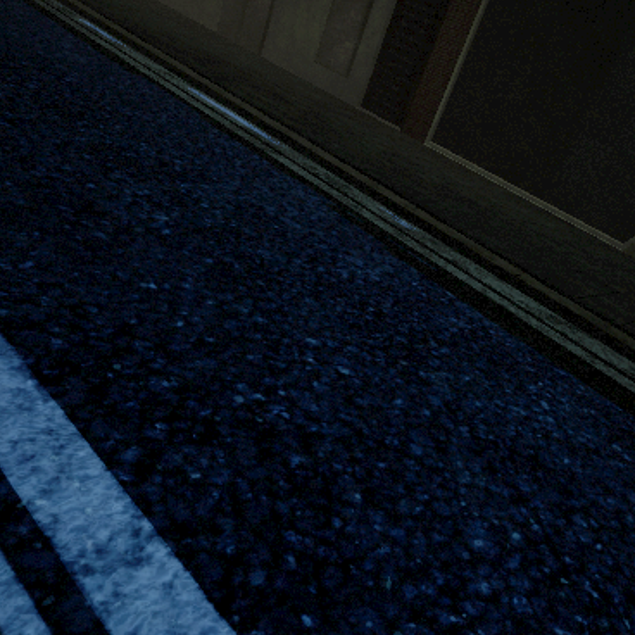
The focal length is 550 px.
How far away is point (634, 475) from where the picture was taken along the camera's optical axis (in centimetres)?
207

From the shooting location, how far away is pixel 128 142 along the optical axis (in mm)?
3684

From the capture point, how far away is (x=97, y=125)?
3.77 meters

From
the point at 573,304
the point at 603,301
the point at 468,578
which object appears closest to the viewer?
the point at 468,578

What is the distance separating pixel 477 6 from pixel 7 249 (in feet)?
32.1

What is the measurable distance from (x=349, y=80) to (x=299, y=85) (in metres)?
1.29

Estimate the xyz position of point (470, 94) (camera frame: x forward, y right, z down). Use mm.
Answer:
(9873, 2696, -3806)

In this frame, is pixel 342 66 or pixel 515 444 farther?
pixel 342 66

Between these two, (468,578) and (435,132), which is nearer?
(468,578)

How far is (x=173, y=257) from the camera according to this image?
242 centimetres

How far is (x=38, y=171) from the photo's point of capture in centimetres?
275

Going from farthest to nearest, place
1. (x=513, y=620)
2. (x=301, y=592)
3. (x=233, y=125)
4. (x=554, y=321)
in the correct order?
(x=233, y=125) > (x=554, y=321) > (x=513, y=620) > (x=301, y=592)

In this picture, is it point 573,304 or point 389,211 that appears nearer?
point 573,304

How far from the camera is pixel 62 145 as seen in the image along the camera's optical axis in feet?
10.4

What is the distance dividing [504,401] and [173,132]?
3205 millimetres

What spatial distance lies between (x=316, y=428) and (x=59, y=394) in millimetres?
687

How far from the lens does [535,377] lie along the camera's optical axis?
2641 mm

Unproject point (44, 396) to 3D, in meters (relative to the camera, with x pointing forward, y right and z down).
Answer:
(1.44, -0.66, 0.20)

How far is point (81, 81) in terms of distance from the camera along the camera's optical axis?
4652mm

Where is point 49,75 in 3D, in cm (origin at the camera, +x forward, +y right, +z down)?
(445, -185, -167)

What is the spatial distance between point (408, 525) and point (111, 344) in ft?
3.34

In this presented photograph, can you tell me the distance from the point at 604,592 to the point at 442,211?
4347 millimetres

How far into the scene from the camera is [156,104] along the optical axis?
16.2ft
